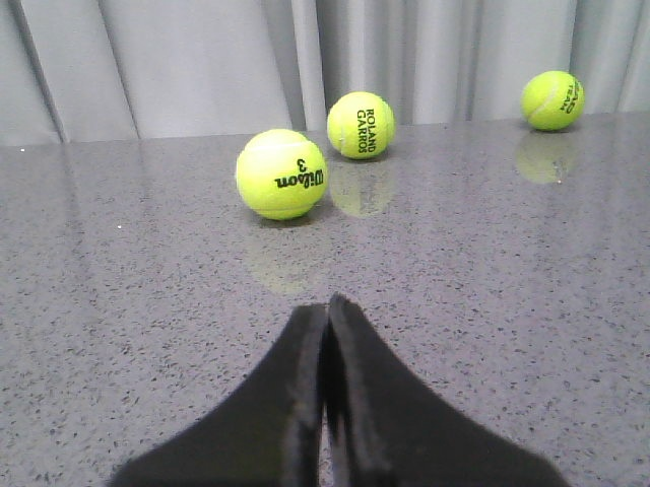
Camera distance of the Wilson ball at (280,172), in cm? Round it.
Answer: It's 35 centimeters away.
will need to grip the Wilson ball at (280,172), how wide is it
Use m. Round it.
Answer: It measures about 0.07 meters.
